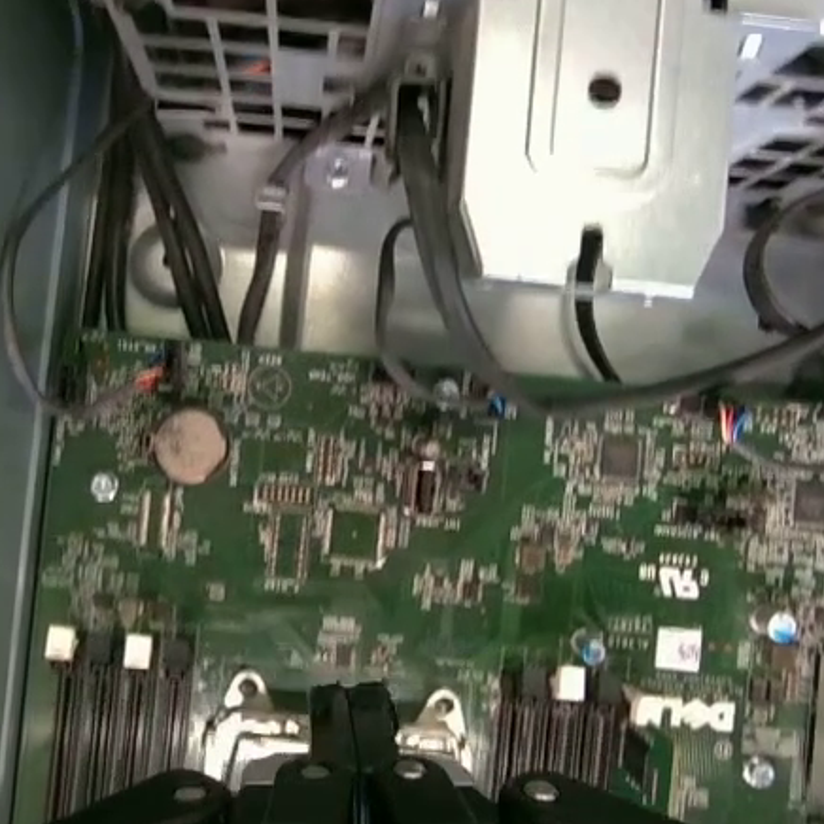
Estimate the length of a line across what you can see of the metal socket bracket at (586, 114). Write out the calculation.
True span ≈ 5.0 cm
Edges: (454, 109), (730, 121)
Span in the image = √((730 - 454)² + (121 - 109)²) = 276 px
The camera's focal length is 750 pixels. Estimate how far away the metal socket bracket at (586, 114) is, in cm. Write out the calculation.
Depth = focal length · true span / span in the image = 750 · 5.0 / 276 = 13.6 cm
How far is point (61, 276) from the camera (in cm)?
21.1
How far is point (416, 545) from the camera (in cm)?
21.4
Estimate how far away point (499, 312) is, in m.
0.231
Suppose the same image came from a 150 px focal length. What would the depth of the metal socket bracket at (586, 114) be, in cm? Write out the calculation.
Depth = focal length · true span / span in the image = 150 · 5.0 / 276 = 2.7 cm
